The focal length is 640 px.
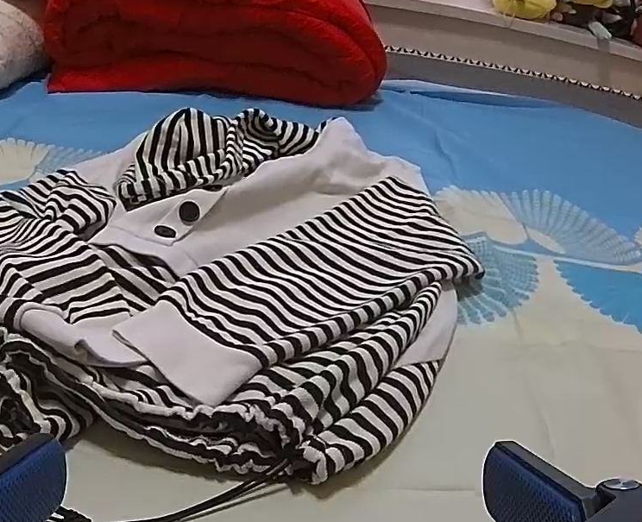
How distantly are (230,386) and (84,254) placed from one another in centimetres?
18.2

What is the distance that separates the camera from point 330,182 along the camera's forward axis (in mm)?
754

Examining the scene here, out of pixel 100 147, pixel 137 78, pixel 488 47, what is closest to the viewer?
pixel 100 147

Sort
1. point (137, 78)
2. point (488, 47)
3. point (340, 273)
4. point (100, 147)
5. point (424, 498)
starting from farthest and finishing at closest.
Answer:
point (488, 47) > point (137, 78) > point (100, 147) > point (340, 273) > point (424, 498)

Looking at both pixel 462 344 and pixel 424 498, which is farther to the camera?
pixel 462 344

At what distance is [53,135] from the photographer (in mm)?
853

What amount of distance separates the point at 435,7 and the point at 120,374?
52.30 inches

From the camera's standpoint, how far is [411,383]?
0.459 meters

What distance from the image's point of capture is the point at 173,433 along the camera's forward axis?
0.399m

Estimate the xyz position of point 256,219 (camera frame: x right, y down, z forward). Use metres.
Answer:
(-0.067, -0.043, 0.672)

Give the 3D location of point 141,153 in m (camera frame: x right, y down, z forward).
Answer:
(-0.209, -0.128, 0.731)

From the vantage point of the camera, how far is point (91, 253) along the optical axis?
20.43 inches

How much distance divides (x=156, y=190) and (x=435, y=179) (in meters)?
0.388

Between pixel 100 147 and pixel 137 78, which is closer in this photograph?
pixel 100 147

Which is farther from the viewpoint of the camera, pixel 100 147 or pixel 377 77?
pixel 377 77

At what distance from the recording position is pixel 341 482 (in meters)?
0.396

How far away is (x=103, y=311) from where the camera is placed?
480 mm

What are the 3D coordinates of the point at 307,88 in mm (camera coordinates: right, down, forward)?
(-21, -293, 1074)

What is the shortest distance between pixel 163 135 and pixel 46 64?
531mm

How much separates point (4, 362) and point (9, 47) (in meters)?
0.793

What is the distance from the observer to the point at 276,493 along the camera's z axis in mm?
381

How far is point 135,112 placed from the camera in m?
0.961

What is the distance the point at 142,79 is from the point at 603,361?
84.5 cm
